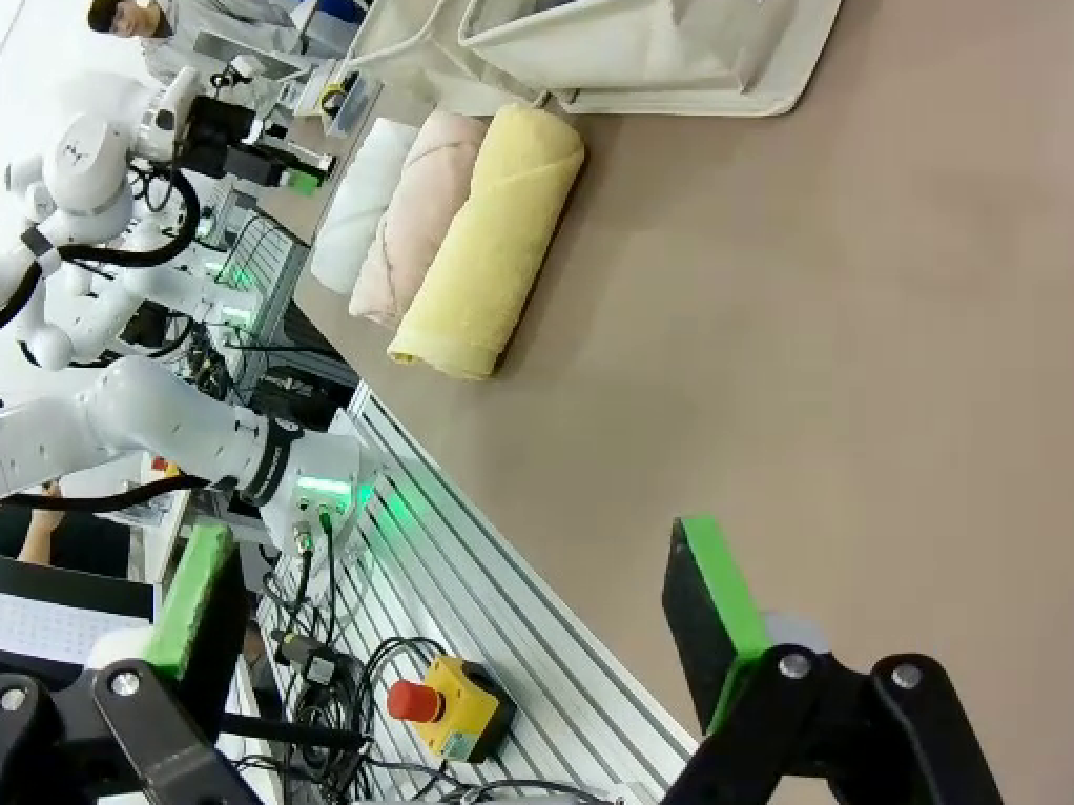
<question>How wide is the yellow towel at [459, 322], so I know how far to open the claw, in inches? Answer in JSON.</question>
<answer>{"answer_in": 2.9}</answer>
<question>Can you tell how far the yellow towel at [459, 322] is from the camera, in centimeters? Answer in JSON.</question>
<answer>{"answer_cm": 55.9}</answer>
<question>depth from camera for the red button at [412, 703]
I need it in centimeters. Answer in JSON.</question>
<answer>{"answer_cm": 62.9}</answer>
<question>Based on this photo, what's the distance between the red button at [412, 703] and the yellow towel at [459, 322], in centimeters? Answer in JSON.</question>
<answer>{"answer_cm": 34.5}</answer>
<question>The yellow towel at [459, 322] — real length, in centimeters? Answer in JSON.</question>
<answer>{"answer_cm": 20.8}</answer>
